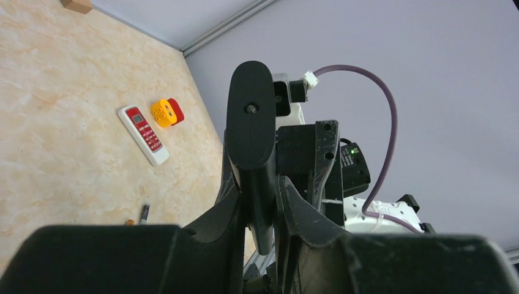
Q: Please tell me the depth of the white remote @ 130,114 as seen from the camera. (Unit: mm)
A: 530
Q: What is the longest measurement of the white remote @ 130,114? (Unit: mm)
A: 132
